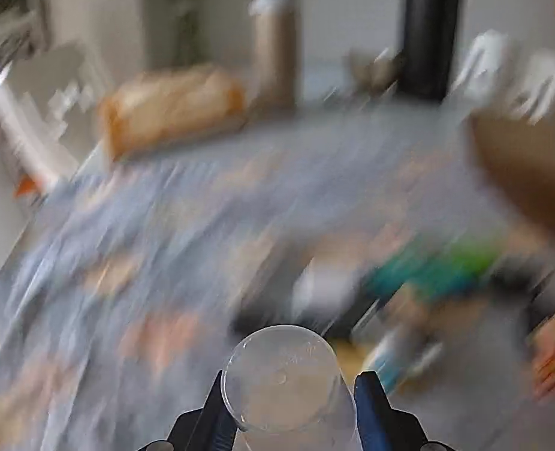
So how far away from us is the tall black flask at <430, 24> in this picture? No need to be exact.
The depth is 56cm.

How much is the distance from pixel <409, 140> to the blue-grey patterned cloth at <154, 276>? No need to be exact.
Roughly 39cm in a straight line.

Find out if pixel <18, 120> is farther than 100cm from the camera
No.

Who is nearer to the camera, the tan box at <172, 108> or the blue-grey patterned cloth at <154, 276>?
The blue-grey patterned cloth is the nearer one.

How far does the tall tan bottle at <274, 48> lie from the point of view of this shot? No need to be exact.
Around 50cm.

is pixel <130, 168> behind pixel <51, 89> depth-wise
No.

